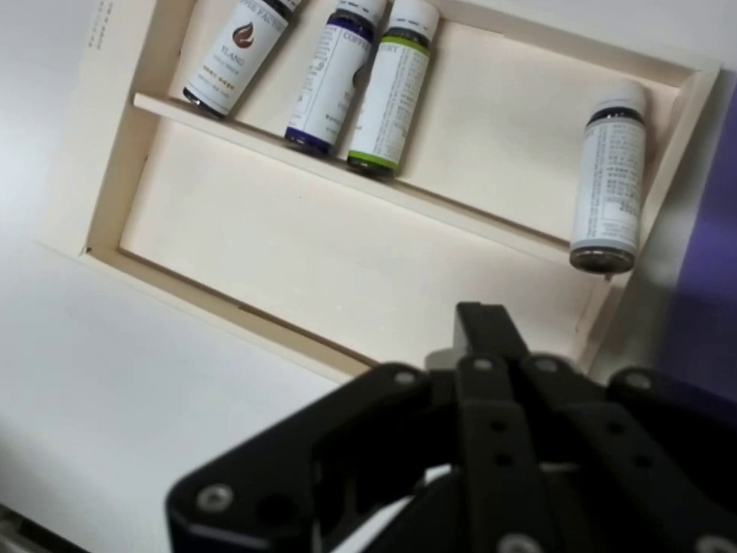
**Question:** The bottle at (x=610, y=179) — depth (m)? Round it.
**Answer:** 0.21 meters

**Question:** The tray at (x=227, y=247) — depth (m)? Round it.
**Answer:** 0.30 meters

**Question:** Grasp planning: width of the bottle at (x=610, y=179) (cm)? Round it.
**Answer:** 2 centimeters

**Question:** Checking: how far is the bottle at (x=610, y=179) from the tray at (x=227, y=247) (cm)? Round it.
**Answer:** 19 centimeters

